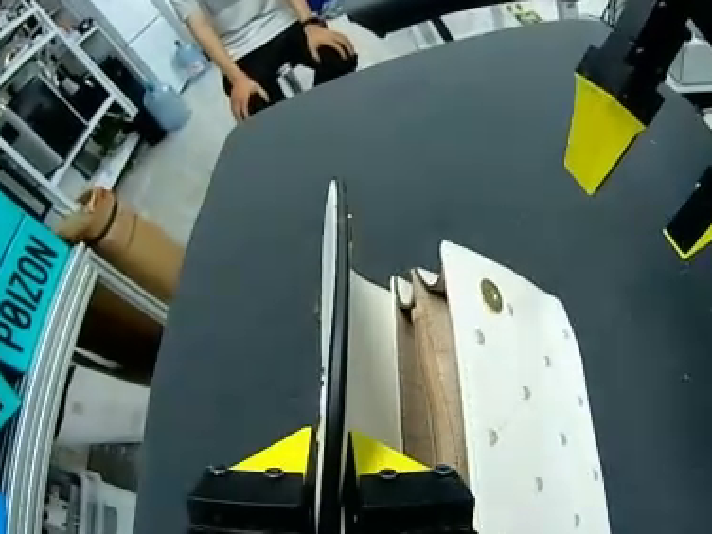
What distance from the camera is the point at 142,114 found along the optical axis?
312.8 cm

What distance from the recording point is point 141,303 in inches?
38.12

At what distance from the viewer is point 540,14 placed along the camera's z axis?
76.33 inches

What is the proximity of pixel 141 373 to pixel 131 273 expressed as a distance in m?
0.729

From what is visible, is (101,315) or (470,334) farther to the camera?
(101,315)

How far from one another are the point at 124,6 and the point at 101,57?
31.73 inches

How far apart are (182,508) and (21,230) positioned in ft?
2.575

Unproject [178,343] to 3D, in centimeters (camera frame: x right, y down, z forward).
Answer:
(-21.4, 9.1, 44.6)

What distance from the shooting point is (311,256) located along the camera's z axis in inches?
17.07

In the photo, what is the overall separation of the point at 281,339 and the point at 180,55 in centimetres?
442.5

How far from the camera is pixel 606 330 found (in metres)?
0.265

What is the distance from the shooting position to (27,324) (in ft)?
2.127

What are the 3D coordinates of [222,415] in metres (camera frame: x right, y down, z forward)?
(-0.132, 0.147, 0.364)

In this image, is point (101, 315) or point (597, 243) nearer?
point (597, 243)

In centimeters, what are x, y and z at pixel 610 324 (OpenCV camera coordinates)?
(20.0, 4.1, 26.5)

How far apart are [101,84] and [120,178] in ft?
3.051

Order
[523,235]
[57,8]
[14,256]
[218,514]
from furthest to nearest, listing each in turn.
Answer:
[57,8] > [14,256] > [523,235] > [218,514]

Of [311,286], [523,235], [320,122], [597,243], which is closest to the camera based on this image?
[597,243]

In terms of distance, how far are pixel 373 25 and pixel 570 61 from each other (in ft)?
2.025

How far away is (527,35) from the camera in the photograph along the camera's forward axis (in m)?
0.520

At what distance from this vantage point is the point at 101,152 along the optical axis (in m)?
3.094

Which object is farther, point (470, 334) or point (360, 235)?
point (360, 235)

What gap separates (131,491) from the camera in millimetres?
1065
